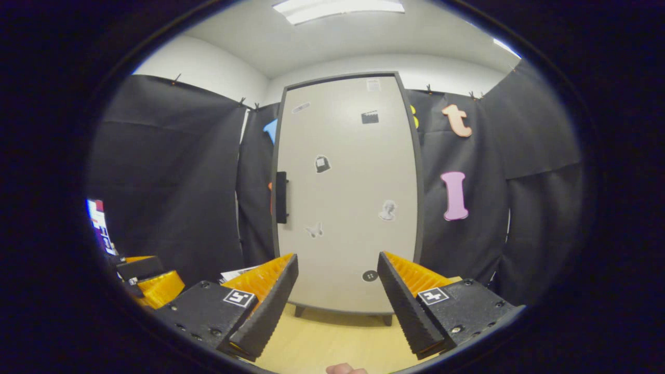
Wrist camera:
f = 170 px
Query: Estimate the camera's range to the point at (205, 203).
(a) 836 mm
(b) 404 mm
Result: a
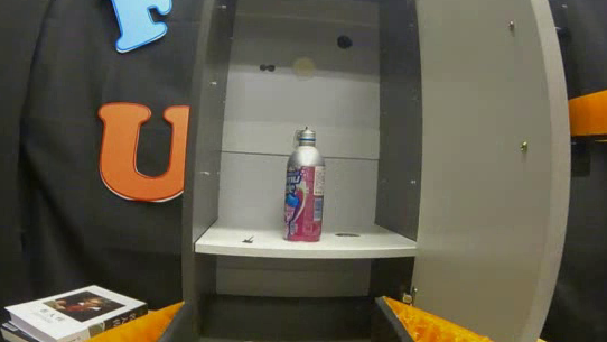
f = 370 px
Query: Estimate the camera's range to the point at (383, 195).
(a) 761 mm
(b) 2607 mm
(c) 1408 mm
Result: a
